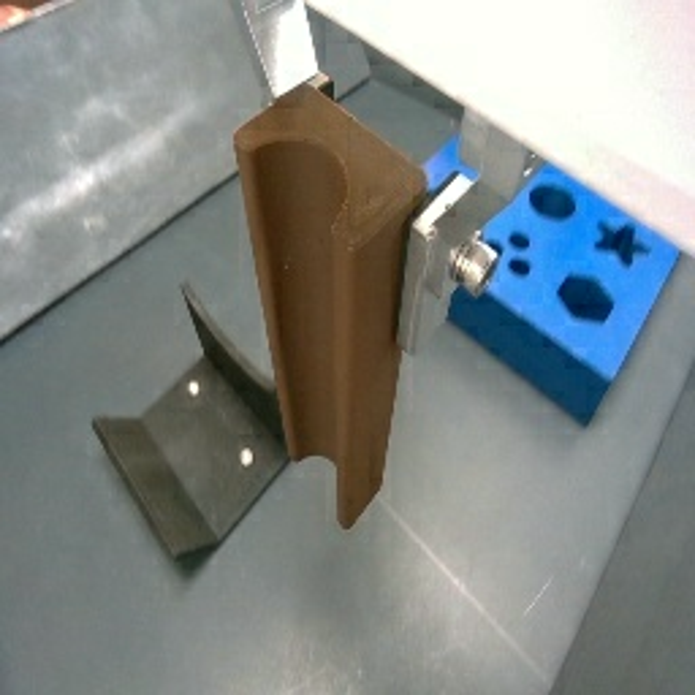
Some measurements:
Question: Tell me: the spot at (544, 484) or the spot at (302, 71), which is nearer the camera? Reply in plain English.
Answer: The spot at (302, 71) is closer.

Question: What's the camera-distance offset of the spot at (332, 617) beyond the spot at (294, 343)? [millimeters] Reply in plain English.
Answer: Approximately 110 mm.

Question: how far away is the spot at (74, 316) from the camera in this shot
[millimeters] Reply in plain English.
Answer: 441 mm from the camera.

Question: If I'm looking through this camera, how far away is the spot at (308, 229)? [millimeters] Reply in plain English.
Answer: 137 mm.

